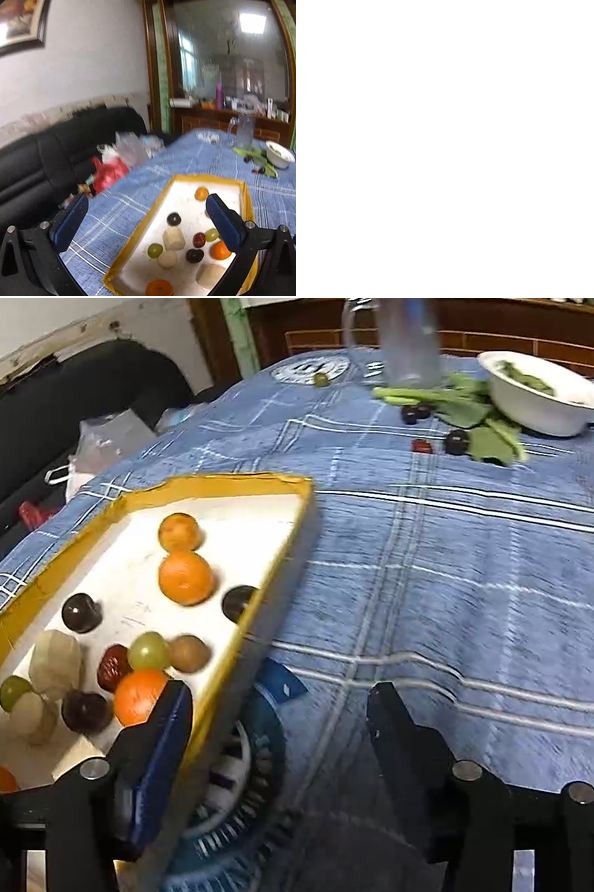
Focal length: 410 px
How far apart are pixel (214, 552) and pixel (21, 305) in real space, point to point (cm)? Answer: ~132 centimetres
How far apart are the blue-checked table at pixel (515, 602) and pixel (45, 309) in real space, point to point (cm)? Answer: ~151 centimetres
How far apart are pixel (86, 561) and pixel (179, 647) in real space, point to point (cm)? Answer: ~15 centimetres
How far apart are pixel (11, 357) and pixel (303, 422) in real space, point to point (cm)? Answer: ~115 centimetres
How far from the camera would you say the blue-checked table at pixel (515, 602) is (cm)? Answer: The depth is 21 centimetres.
